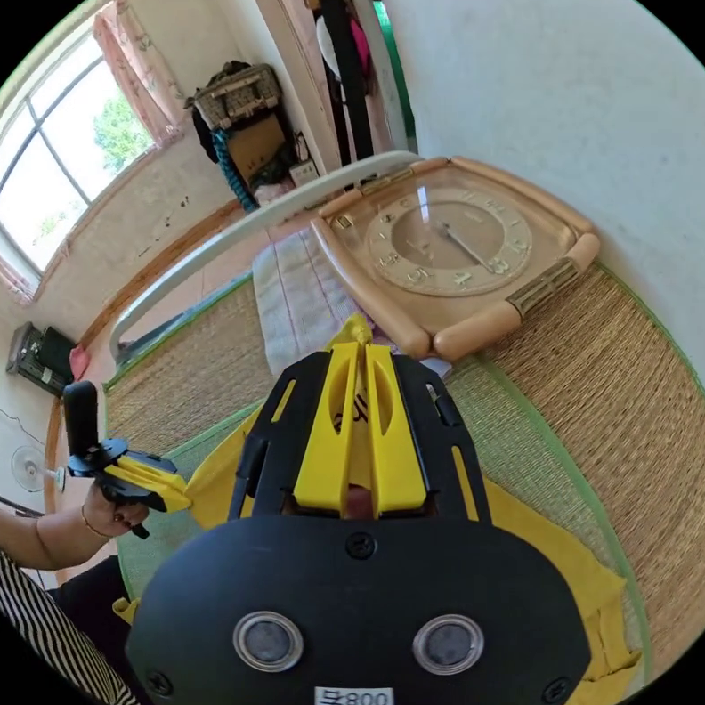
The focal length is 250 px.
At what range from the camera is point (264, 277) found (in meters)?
0.511

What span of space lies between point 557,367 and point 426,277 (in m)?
0.239

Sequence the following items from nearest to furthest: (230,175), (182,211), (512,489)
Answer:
(512,489)
(230,175)
(182,211)

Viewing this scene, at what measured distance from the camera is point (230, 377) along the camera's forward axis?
438mm

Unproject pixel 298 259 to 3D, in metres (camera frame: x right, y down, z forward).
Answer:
(-0.116, -0.198, 0.506)

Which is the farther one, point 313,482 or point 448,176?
point 448,176

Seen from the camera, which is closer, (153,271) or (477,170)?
(477,170)

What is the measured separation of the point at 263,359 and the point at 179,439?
0.787 ft

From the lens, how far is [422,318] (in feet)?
1.121

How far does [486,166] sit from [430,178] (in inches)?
5.27

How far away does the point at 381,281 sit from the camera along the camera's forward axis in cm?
39.3

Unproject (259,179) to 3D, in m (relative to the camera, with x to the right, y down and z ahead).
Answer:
(-0.741, -1.351, 1.613)

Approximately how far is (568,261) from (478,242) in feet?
0.521

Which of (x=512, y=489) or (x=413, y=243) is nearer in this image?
(x=512, y=489)

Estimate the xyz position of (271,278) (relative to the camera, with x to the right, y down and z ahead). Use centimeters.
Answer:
(-17.4, -15.7, 50.2)

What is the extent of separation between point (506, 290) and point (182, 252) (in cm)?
312.5

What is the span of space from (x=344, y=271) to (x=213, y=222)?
2724 mm

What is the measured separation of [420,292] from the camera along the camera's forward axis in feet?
1.184

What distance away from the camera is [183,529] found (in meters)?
0.322

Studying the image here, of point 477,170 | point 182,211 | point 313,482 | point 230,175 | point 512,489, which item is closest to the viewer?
point 313,482

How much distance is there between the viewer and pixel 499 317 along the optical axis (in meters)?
0.259

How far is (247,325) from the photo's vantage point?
0.488 m

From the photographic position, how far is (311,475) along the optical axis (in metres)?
0.064
